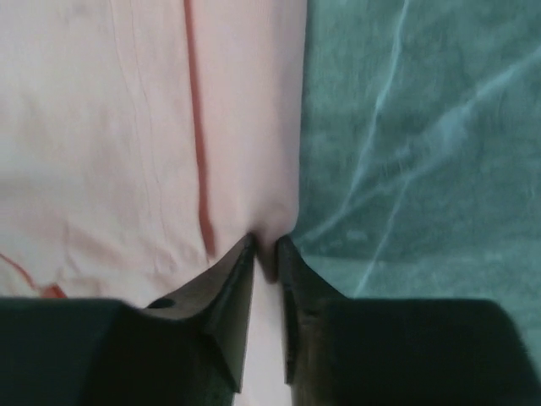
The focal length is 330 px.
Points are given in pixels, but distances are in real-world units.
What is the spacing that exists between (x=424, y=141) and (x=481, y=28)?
0.128ft

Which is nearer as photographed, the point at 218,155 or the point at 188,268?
the point at 218,155

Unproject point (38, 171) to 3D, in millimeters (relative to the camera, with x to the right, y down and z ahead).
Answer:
(-108, -14, 149)

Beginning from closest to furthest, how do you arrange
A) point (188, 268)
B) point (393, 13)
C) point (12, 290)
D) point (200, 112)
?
point (393, 13) < point (200, 112) < point (188, 268) < point (12, 290)

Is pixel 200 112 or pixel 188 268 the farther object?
pixel 188 268

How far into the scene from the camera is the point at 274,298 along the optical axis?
16.4 cm

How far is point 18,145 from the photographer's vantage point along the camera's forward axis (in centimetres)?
14.5

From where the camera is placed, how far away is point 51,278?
0.179 meters

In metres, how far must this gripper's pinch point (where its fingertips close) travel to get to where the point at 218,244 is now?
0.023

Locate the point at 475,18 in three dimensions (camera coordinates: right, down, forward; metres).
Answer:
(0.063, -0.058, 0.104)

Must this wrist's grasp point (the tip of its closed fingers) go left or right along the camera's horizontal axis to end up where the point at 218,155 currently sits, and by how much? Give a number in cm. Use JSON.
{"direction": "left", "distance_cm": 1.8}

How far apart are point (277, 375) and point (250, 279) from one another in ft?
0.304

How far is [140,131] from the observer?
13.5 centimetres

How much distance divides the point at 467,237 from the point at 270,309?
96 millimetres

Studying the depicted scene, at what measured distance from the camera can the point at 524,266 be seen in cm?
14.0

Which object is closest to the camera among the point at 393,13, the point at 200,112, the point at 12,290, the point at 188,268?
the point at 393,13

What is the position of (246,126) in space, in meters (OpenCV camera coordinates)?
(-0.012, -0.028, 0.126)

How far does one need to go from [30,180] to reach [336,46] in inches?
5.79

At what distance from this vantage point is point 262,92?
11.9 centimetres

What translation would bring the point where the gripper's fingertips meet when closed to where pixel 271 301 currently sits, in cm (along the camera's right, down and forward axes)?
(0.3, 3.1, 1.6)

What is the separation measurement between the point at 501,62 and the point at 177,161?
0.403 ft

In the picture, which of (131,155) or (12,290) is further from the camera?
(12,290)

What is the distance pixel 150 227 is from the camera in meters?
0.154

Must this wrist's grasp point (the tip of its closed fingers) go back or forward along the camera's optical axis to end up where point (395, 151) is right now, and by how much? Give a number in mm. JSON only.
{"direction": "back", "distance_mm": 23}

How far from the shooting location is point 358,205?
13.7 cm

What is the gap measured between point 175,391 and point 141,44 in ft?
0.377

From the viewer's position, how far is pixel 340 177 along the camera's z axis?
0.133 m
